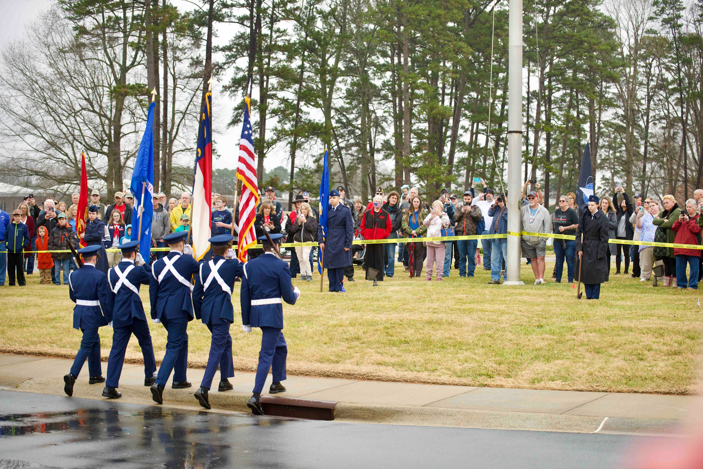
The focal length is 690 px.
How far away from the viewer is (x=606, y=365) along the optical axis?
868 centimetres

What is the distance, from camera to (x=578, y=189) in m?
14.2

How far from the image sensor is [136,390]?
8.85 m

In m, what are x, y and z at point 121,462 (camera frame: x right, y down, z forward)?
(-1.90, 1.88, 5.71)

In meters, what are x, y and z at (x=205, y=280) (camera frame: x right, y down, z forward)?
(-1.77, 0.56, 8.37)

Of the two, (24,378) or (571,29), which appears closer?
(24,378)

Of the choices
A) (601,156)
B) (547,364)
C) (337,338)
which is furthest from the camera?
(601,156)

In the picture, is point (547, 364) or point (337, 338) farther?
point (337, 338)

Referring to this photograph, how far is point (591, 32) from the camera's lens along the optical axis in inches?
1571

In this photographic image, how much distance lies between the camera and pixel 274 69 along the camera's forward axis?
114 ft

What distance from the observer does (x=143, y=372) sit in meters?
9.91

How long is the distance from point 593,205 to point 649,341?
4054mm

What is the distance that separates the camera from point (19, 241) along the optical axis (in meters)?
18.3

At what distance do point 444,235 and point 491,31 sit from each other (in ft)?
86.7

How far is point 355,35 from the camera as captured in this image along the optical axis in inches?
1617

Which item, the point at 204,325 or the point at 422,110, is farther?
the point at 422,110

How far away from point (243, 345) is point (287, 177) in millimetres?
63229

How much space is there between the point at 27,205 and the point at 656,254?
54.6 feet

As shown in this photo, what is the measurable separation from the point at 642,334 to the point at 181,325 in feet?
20.5

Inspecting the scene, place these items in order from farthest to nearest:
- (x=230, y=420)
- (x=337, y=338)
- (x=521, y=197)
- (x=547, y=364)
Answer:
(x=521, y=197) > (x=337, y=338) > (x=547, y=364) > (x=230, y=420)

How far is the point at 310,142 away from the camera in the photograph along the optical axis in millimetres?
38656

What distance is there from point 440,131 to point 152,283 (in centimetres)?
3659

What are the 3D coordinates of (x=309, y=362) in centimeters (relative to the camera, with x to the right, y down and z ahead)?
(-58, 180, 971)
